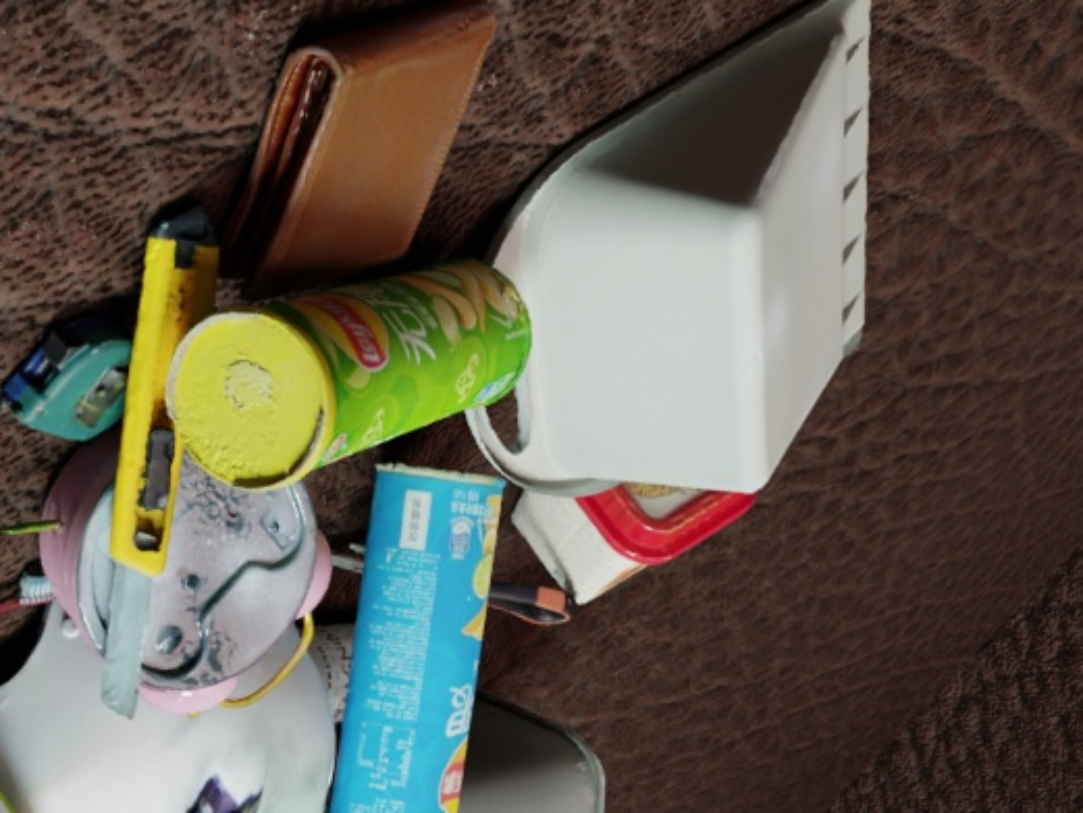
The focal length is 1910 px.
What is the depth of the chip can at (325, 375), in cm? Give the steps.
Edges: (170, 417), (531, 331)
Physical size across the view ≈ 15.9 cm
Size in the image = √((531 − 170)² + (417 − 331)²) = 371 px
Depth = focal length × physical size ÷ size in the image = 1910 × 15.9 ÷ 371 = 81.9 cm
